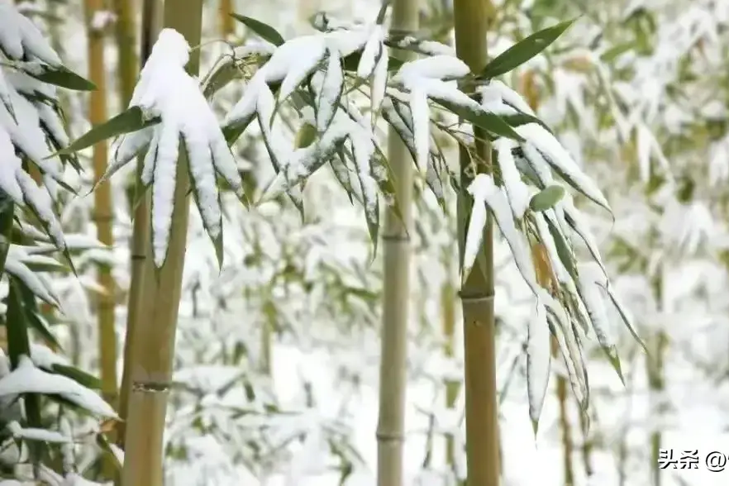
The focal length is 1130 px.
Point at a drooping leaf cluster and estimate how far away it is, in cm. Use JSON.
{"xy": [353, 150], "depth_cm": 97.5}
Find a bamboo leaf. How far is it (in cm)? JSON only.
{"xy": [537, 363], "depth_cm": 100.7}
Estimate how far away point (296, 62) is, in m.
0.949
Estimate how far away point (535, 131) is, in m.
1.027
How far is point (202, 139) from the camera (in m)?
0.927
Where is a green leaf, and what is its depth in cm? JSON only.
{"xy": [110, 130], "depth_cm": 91.7}
